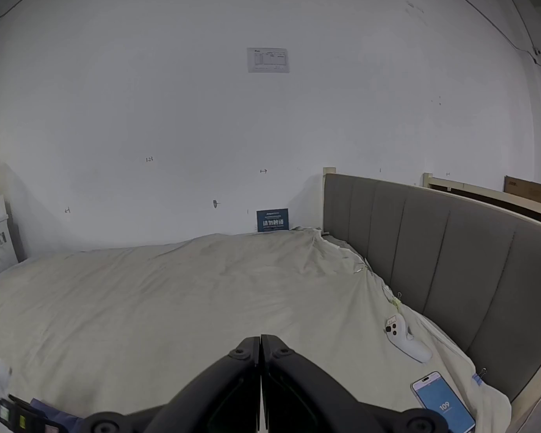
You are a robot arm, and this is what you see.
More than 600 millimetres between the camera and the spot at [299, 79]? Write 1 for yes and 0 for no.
1
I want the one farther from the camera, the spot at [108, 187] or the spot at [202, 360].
The spot at [108, 187]
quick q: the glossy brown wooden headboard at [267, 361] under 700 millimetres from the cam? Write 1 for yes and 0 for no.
Glossy brown wooden headboard not found
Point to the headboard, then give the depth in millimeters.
[457, 265], 350 millimetres
